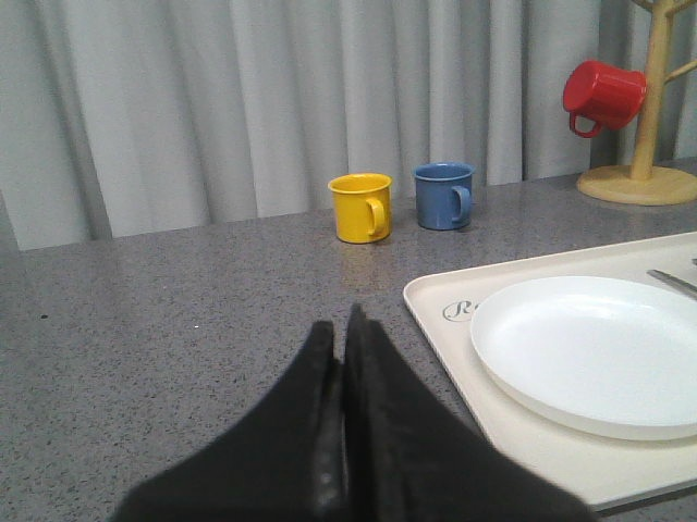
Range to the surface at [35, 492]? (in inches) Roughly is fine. Around 13 inches.
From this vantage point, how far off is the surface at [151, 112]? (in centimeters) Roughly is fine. Around 69 centimeters.
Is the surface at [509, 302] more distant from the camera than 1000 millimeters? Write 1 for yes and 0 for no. 0
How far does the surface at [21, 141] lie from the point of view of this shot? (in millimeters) Around 676 millimeters.
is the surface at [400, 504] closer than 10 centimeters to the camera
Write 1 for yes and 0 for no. 1
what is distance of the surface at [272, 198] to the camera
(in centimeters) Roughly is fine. Around 76 centimeters.
